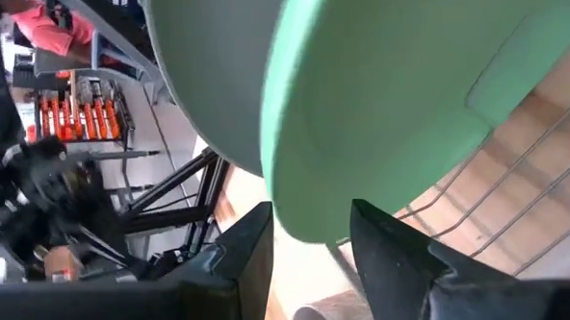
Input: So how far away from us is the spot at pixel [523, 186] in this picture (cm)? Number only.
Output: 24.6
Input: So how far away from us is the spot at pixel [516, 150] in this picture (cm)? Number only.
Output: 24.8
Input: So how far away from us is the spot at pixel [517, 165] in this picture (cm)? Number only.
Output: 24.9
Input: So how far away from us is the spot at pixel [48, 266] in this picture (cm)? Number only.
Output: 34.4
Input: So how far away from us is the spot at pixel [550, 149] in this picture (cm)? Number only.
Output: 23.1
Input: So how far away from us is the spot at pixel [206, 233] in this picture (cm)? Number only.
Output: 83.3
